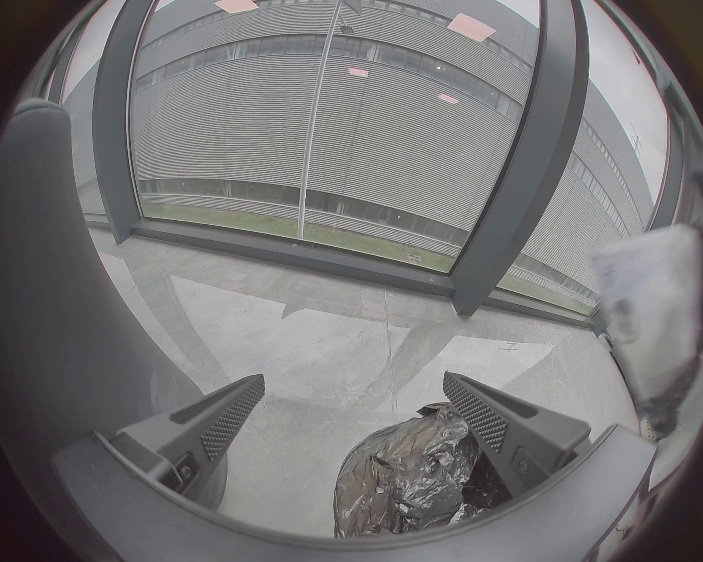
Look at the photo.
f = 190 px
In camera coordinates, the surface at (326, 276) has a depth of 24 inches.
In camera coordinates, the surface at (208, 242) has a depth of 22 inches.
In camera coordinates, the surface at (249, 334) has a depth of 16 inches.
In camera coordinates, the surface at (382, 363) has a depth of 17 inches.
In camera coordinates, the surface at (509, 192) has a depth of 16 inches.
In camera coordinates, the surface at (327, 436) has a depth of 11 inches.
